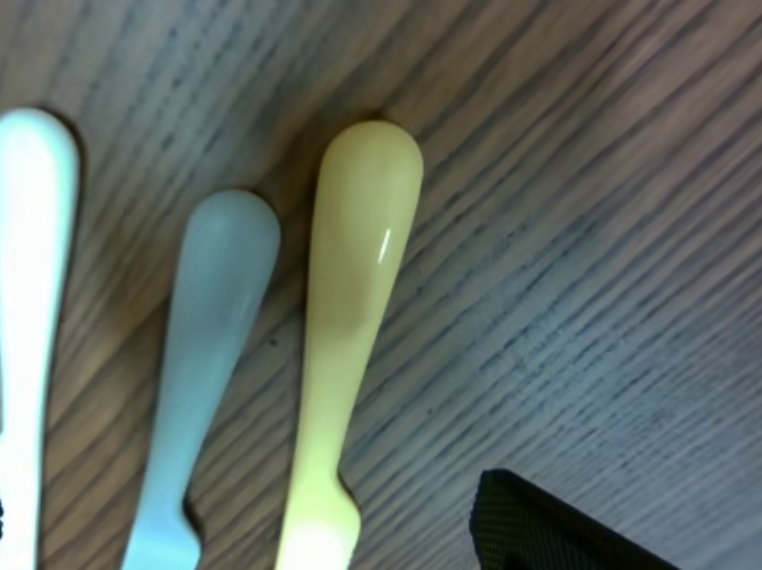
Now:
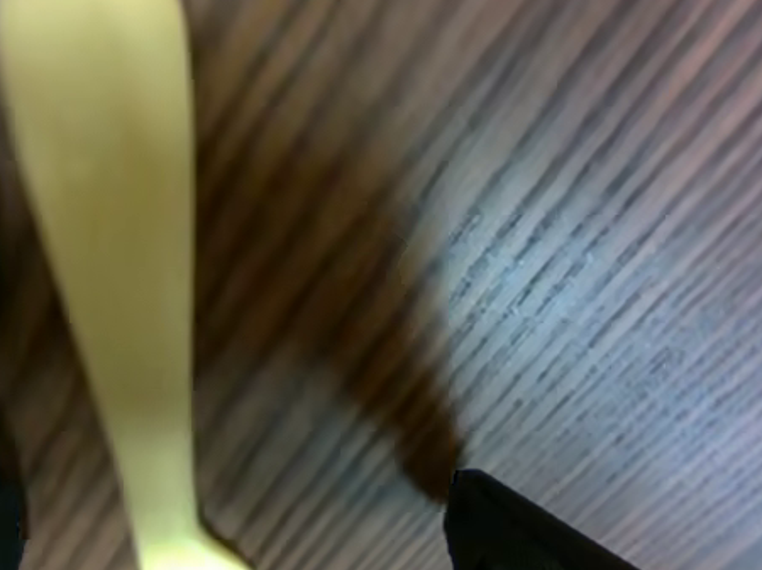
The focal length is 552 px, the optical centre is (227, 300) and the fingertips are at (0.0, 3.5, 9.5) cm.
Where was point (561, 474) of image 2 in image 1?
[583, 482]
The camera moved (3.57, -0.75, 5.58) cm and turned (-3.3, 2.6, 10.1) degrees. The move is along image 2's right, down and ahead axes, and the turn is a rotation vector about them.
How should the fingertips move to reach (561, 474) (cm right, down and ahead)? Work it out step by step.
Same point in image 1: (583, 482)
Lens distortion: small
Corrected for the turn = (583, 482) rotated by (3.3, -2.6, -10.1) degrees = (566, 383)
Disparity in y = 383 - 474 = -91 px
Pixels from centre = 383 - 300 = 83 px
Depth = (focal length * move down - pixels from centre * move ahead) / disparity = (552 * (-0.75) - 83 * 5.58) / (-91) = (-414 - 463.14) / (-91) = -877.14 / (-91) = 9.6 cm
Right of the camera = (x - centre x) * depth / focal length = (561 - 227) * 9.6 / 552 = 5.8 cm
Down from the camera = (y - centre y) * depth / focal length = (474 - 300) * 9.6 / 552 = 3.0 cm
Offset = (right, down, depth) - fingertips = (5.8, 3.0, 9.6) - (0.0, 3.5, 9.5) = (5.8, -0.5, 0.1) cm
Would closing now pinch that exact spot? no
